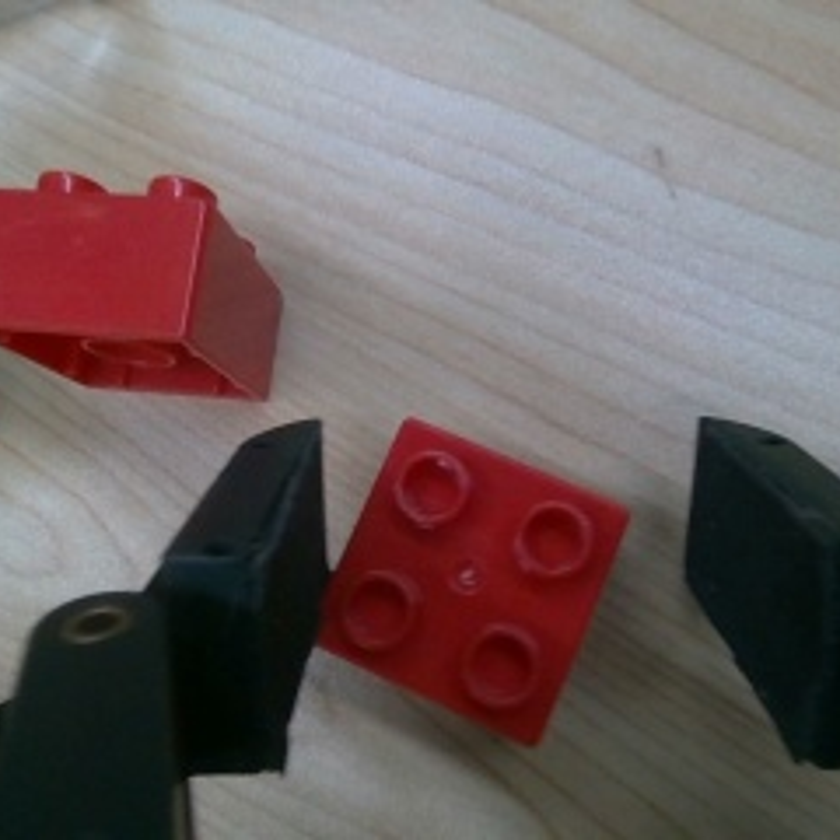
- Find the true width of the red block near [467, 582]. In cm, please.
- About 3.0cm across.
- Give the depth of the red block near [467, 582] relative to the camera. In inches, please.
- The camera is 3.7in from the red block near [467, 582].
